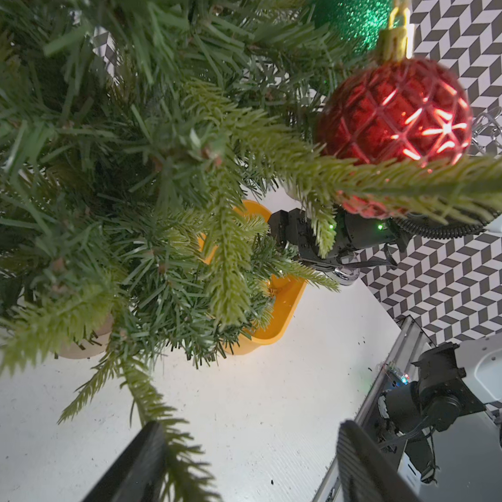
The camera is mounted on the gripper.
the green ornament at (352, 2) above/below tool axis (wrist cam) - up 5.0in
up-down alignment to the red ornament at (397, 113), tool frame - up 3.3in
the red ornament at (397, 113) ahead of fingertips along the approach axis - 1.8in
TCP to the green ornament at (352, 2) along tool axis - 4.7in
hand lateral shift for the green ornament at (352, 2) - right 2.3in
gripper lateral delta to the red ornament at (397, 113) - right 2.1in
